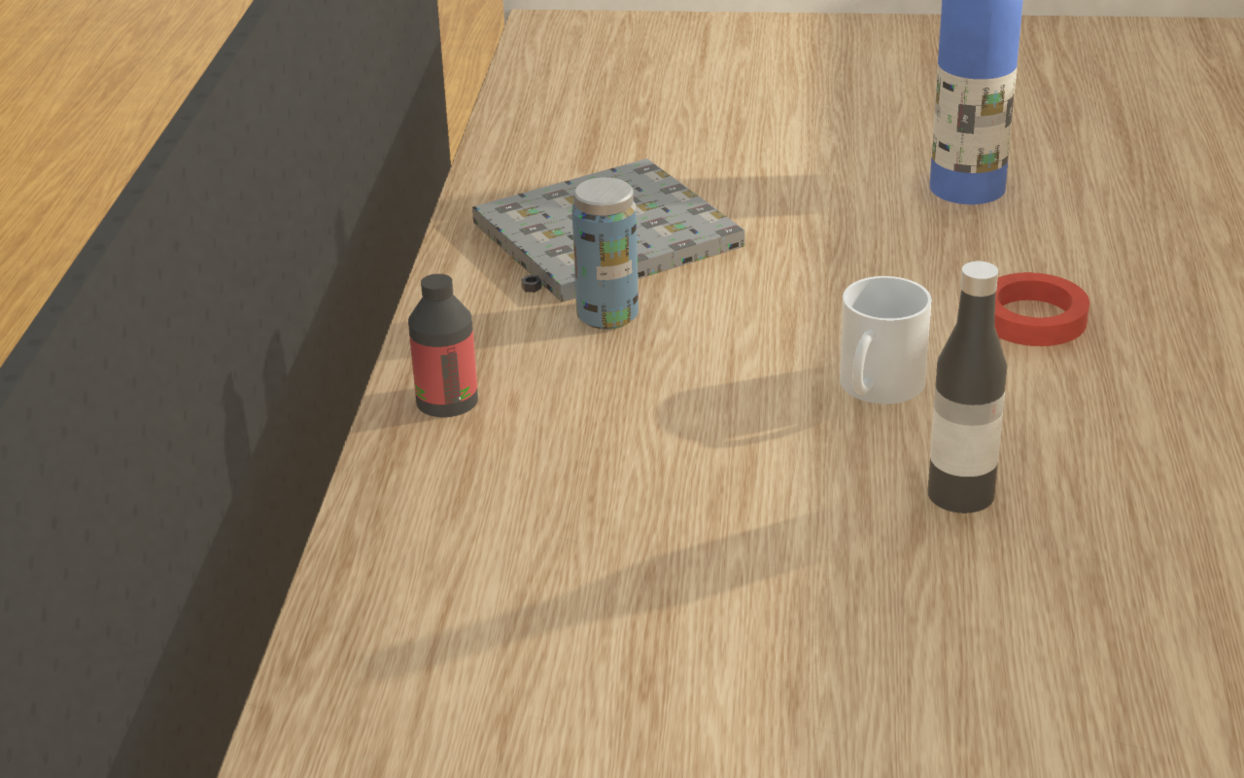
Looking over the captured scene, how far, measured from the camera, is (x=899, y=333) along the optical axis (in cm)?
181.8

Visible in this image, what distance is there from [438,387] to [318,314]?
35.7cm

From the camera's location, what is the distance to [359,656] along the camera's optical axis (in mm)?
1566

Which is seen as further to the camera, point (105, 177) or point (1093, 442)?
point (105, 177)

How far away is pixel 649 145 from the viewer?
235.8 centimetres

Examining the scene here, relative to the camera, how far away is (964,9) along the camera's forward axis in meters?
2.086

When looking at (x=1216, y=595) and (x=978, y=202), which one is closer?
(x=1216, y=595)

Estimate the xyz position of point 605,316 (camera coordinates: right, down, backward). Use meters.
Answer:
(-0.017, -0.075, -1.977)

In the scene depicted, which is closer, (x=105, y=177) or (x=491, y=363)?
(x=491, y=363)

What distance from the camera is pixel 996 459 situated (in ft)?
5.561

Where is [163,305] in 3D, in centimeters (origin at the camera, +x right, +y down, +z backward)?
(-39.0, -7.1, -163.1)

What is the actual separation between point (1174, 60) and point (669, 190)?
777 mm

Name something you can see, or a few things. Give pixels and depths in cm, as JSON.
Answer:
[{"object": "bottle", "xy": [969, 400], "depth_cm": 164.4}]

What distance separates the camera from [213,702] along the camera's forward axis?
5.919 feet

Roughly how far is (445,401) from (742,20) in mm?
1045

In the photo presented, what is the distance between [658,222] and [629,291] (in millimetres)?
193

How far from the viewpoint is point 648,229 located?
212.7cm

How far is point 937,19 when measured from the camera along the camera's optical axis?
2.672 m
